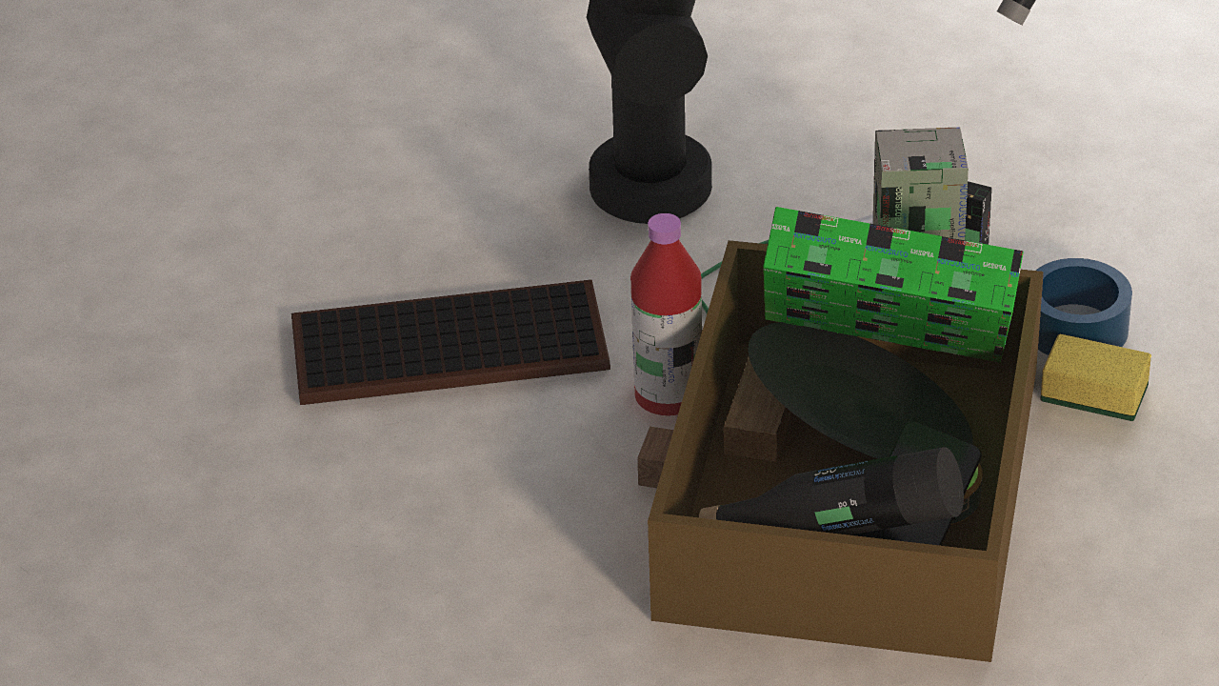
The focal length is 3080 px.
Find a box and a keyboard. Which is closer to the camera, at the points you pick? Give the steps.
Box: at (889, 284), depth ≈ 272.1 cm
Keyboard: at (448, 342), depth ≈ 299.7 cm
Comparison: 272.1 < 299.7
Closer: box
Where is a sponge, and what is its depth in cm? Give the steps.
Pixel: (1095, 377)
Edge pixels: (1043, 365), (1146, 388)
Apparent size = √((1146 - 1043)² + (388 - 365)²) = 106 px
Real size ≈ 9.8 cm
Distance from the camera = focal length · real size / apparent size = 3080 · 9.8 / 106 = 284.8 cm
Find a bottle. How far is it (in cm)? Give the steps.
Pixel: (665, 317)
Edge pixels: (631, 315), (701, 313)
Apparent size = √((701 - 631)² + (315 - 313)²) = 70 px
Real size ≈ 6.5 cm
Distance from the camera = focal length · real size / apparent size = 3080 · 6.5 / 70 = 286.0 cm
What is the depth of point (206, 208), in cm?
320.8
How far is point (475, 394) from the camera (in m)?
2.96
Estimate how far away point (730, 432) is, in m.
2.86
